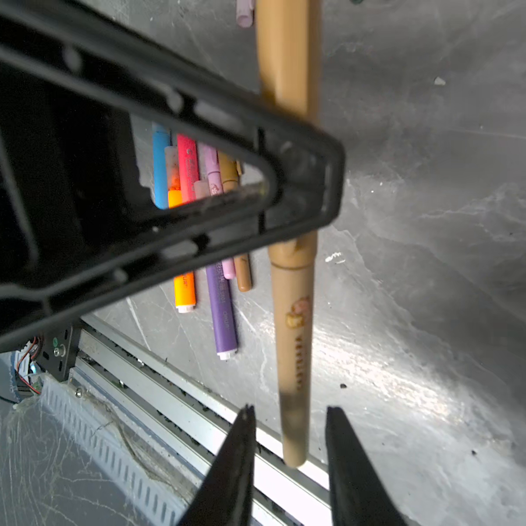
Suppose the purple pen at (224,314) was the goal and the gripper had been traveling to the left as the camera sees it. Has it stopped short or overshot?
Stopped short
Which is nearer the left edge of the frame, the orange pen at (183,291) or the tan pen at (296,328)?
The orange pen
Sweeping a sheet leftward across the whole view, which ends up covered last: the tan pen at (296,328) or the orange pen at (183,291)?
The orange pen
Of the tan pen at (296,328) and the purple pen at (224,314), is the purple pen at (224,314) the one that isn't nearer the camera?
Yes
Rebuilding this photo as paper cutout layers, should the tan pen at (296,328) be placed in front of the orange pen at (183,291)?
Yes
